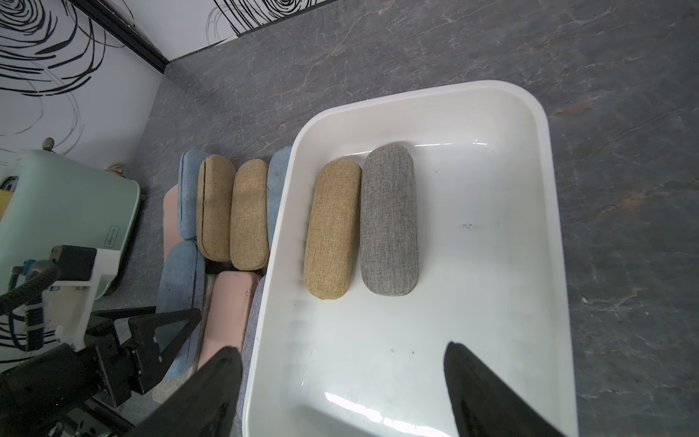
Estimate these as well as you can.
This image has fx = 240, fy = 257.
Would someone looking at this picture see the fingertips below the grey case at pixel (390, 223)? yes
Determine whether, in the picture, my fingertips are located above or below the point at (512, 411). above
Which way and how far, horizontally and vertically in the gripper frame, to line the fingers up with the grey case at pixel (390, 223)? right by 0.048 meters; down by 0.031 meters
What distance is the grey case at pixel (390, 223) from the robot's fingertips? about 0.173 meters
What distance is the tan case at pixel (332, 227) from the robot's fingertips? about 0.190 meters
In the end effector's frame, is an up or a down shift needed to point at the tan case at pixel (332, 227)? down
